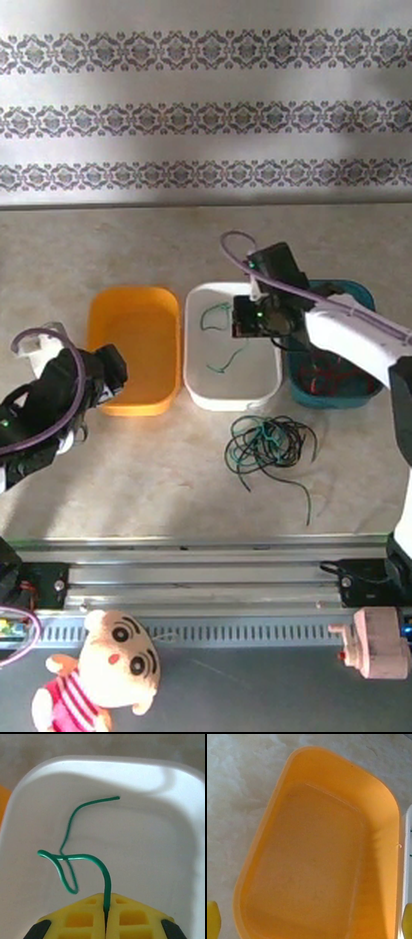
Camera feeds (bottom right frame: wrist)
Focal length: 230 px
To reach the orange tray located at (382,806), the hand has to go right.
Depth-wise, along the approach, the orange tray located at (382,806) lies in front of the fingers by 231 mm.
